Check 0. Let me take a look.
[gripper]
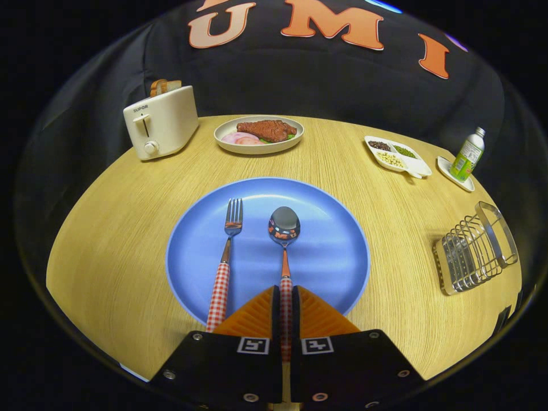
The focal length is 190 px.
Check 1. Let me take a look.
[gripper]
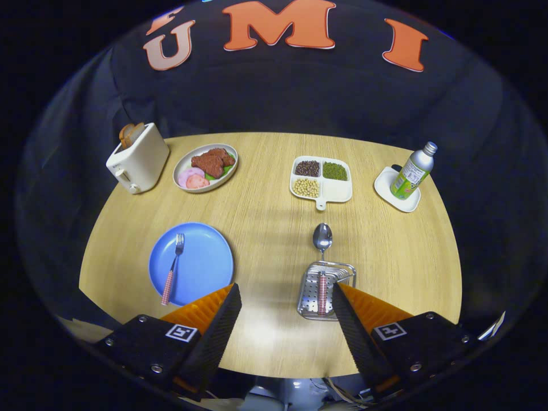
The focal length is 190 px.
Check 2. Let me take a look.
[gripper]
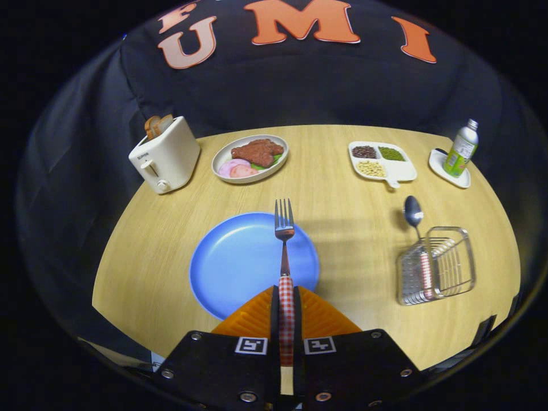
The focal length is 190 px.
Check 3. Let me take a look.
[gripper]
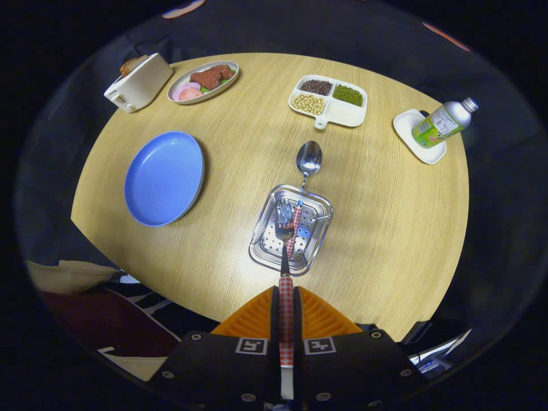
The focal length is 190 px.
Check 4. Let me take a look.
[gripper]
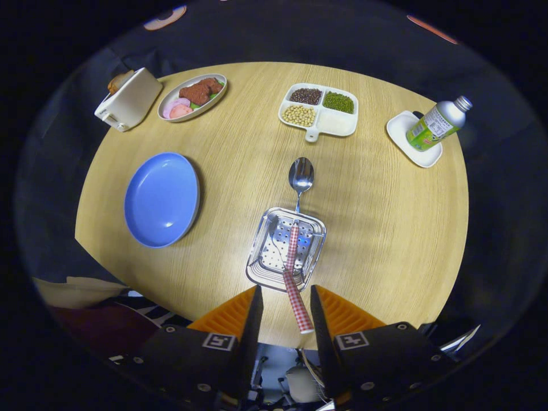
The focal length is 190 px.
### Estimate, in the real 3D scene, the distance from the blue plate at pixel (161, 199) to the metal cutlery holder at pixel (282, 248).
26.1 cm

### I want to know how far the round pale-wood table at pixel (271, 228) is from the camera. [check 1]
39.6 cm

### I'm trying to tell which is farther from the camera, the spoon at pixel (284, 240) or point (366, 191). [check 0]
point (366, 191)

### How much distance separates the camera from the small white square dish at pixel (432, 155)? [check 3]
28.4 cm

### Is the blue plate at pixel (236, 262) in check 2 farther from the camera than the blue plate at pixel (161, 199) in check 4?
no

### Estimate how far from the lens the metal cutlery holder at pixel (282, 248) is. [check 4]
26.4 cm

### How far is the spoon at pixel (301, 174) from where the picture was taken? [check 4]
25.7 cm

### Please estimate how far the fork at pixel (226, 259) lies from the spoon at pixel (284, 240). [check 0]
6.4 cm

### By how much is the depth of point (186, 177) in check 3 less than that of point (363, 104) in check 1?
19.0 cm

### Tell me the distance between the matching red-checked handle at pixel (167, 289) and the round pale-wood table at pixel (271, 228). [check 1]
26.3 cm

